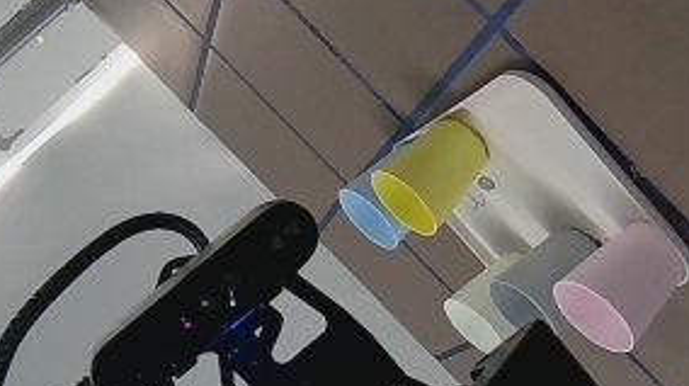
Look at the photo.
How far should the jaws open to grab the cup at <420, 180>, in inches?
2.7 inches

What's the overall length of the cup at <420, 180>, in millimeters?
103 millimeters

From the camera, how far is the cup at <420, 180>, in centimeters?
97.9 centimeters

